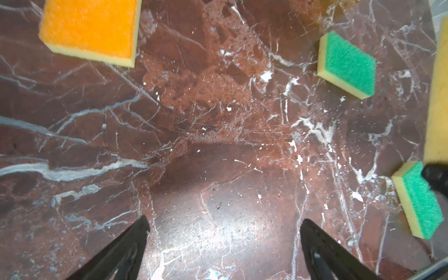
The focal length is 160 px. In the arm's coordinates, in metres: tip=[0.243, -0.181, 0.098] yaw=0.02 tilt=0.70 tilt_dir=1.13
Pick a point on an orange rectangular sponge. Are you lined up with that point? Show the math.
Orange rectangular sponge: pixel (89, 29)
Going straight down, the gripper lands at: (195, 198)
Gap right in the image ≈ -0.106 m
Gap up in the image ≈ 0.153 m
Image right, in the arm's axes = (cos(yaw), sin(yaw)) = (cos(0.02), sin(0.02)) = (1.000, 0.020)
Image up, in the arm's axes = (-sin(yaw), cos(yaw)) = (-0.020, 1.000)
Move = gap right × image right + gap up × image up = -0.106 × (1.000, 0.020) + 0.153 × (-0.020, 1.000) = (-0.109, 0.151) m
New position = tip + move = (0.243, -0.181) + (-0.109, 0.151) = (0.134, -0.030) m
Length of the move = √((-0.109)² + 0.151²) = 0.186 m
Lined up (within 0.02 m)? 0.186 ≥ 0.02, so no
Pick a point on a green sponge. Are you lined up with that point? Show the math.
Green sponge: pixel (346, 66)
Going straight down, the gripper lands at: (195, 198)
Gap right in the image ≈ 0.241 m
Gap up in the image ≈ 0.184 m
Image right, in the arm's axes = (cos(yaw), sin(yaw)) = (cos(0.02), sin(0.02)) = (1.000, 0.020)
Image up, in the arm's axes = (-sin(yaw), cos(yaw)) = (-0.020, 1.000)
Move = gap right × image right + gap up × image up = 0.241 × (1.000, 0.020) + 0.184 × (-0.020, 1.000) = (0.237, 0.189) m
New position = tip + move = (0.243, -0.181) + (0.237, 0.189) = (0.480, 0.008) m
Length of the move = √(0.237² + 0.189²) = 0.303 m
Lined up (within 0.02 m)? 0.303 ≥ 0.02, so no
